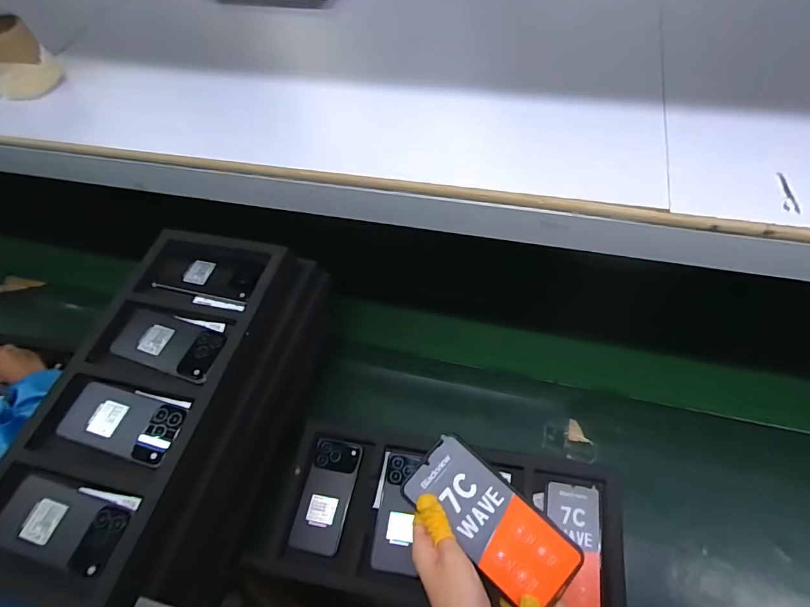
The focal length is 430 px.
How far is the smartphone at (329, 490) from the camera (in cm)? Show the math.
Edges: (340, 440), (310, 553)
Actual span across the view ≈ 17.7 cm
Apparent span = √((340 − 310)² + (553 − 440)²) = 117 px
Depth = focal length × actual span / apparent span = 430 × 17.7 / 117 = 65.1 cm
